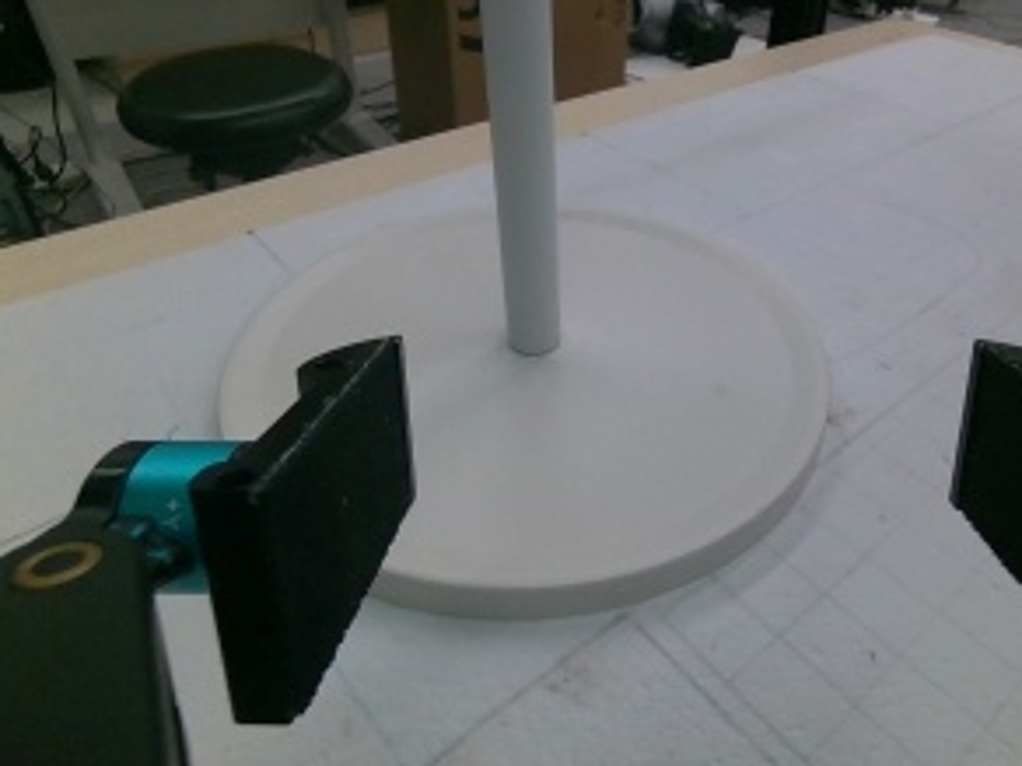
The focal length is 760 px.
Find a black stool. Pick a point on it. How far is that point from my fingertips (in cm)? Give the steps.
Where the fingertips would meet: at (678, 389), depth ≈ 11.2 cm
Black stool: at (229, 106), depth ≈ 99.4 cm
Forward = object depth - fingertip depth = 99.4 - 11.2 = 88.2 cm
Right of the fingertips ≈ -50.7 cm
Down from the fingertips ≈ -32.0 cm
Distance = sqrt(forward^2 + right^2 + down^2) = sqrt(88.2^2 + (-50.7)^2 + (-32.0)^2) = 106.6 cm
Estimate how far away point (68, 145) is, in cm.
177.9
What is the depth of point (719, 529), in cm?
20.8
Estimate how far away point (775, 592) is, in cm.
20.5
